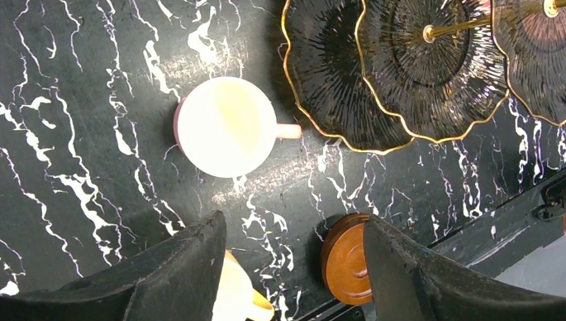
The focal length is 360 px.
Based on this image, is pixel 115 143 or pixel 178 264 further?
pixel 115 143

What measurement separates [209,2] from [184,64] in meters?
0.069

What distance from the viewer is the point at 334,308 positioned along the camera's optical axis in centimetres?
48.2

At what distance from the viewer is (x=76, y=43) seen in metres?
0.340

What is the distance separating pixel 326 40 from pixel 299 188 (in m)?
0.173

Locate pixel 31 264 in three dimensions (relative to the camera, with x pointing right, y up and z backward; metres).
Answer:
(-0.240, -0.099, -0.345)

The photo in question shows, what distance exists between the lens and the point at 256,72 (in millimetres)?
406

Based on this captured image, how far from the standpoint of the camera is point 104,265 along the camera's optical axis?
36.9 cm

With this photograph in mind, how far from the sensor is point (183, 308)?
94 mm

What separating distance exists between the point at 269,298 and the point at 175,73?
28.6 cm

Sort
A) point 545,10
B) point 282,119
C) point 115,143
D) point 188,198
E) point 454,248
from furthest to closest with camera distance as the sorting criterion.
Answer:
point 454,248
point 282,119
point 188,198
point 115,143
point 545,10

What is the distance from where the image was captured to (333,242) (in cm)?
42.9

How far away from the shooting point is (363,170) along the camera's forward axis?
472mm

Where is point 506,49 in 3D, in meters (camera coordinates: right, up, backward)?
(0.128, 0.064, -0.200)

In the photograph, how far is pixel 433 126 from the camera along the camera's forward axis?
13.09 inches

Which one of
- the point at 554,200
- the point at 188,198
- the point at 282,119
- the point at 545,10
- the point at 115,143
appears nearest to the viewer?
the point at 545,10

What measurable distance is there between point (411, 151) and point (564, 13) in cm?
27.9

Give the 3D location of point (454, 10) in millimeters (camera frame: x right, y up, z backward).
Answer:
(168, 147, -347)

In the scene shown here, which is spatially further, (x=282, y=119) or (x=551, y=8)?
(x=282, y=119)

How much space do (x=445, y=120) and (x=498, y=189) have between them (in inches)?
12.72

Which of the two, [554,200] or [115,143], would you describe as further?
[554,200]

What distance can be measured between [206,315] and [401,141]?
0.377 m

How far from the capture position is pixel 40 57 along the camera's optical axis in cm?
33.2
